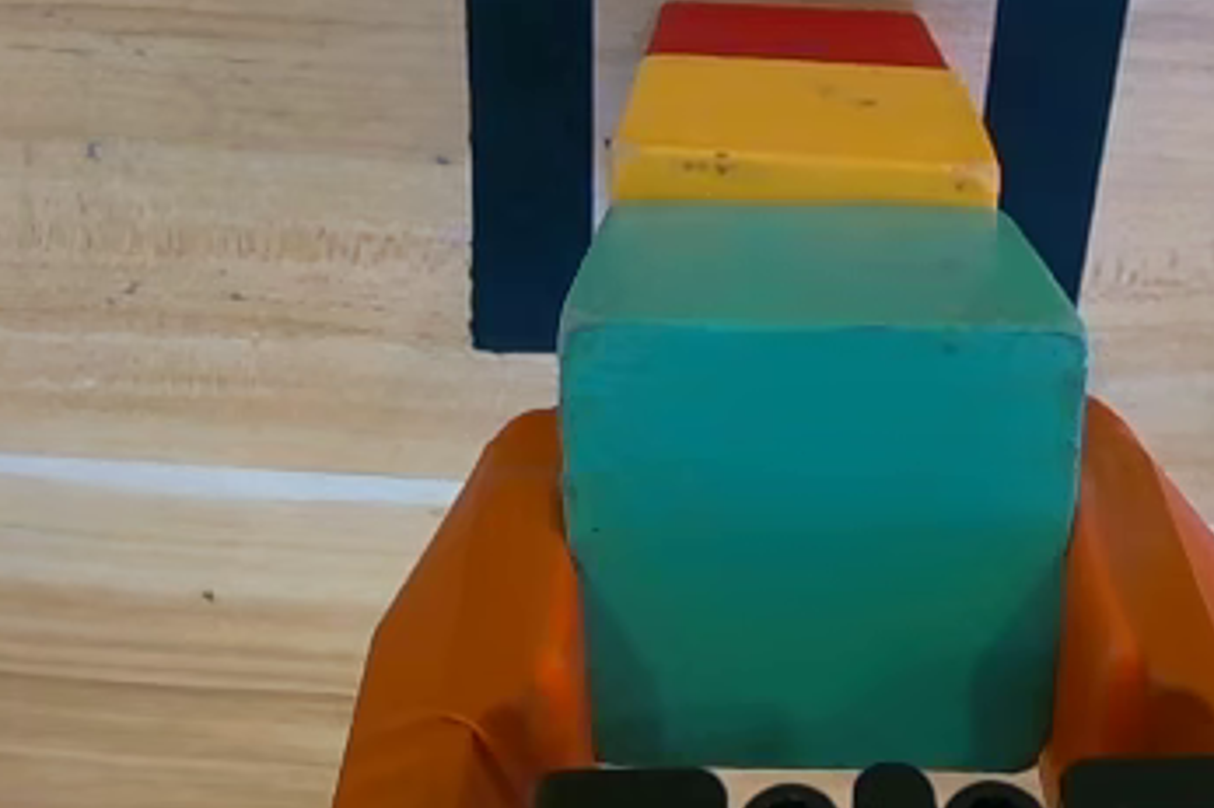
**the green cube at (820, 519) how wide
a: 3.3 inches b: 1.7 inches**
b: 1.7 inches

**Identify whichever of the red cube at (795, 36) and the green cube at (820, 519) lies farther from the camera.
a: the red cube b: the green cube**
a: the red cube

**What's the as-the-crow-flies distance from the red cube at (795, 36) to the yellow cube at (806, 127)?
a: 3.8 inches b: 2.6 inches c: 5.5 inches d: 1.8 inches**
d: 1.8 inches

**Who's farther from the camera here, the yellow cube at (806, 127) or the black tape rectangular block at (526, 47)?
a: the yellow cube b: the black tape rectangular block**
b: the black tape rectangular block

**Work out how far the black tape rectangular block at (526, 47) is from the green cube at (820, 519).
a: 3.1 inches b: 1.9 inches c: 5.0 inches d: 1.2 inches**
c: 5.0 inches

